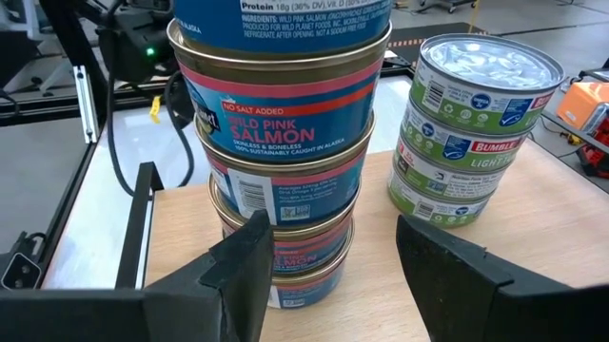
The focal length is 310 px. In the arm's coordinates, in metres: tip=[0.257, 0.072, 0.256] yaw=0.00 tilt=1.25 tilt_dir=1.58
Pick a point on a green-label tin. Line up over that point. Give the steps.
Green-label tin: pixel (470, 152)
Going straight down, the gripper lands: below the image
Offset right in the image ≈ 0.093 m
Offset up in the image ≈ 0.088 m
Image right, in the arm's axes = (cos(yaw), sin(yaw)) = (cos(0.00), sin(0.00)) = (1.000, 0.000)
Image up, in the arm's axes = (-sin(yaw), cos(yaw)) = (0.000, 1.000)
Move = offset right · image right + offset up · image up = 0.093 · (1.000, 0.000) + 0.088 · (0.000, 1.000) = (0.093, 0.088) m
Goal = tip + move = (0.257, 0.072) + (0.093, 0.088) = (0.350, 0.160) m
Distance to move = √(0.093² + 0.088²) = 0.128 m
Lined up before the move (within 0.02 m)? 0.128 ≥ 0.02, so no
